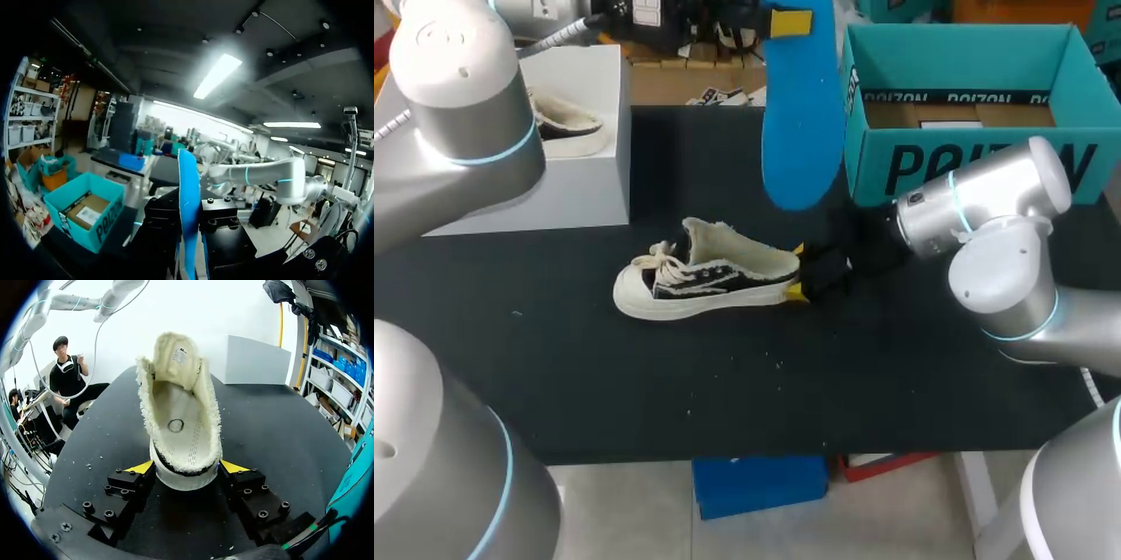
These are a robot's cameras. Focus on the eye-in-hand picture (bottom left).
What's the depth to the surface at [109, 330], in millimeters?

About 897 millimeters.

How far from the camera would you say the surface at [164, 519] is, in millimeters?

84 millimeters or so.

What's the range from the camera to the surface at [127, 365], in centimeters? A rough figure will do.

Maybe 122 centimeters.

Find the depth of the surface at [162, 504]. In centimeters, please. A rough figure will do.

Around 10 centimeters.

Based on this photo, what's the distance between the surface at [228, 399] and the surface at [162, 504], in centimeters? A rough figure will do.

It comes to 23 centimeters.

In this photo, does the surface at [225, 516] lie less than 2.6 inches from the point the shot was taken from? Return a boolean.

false

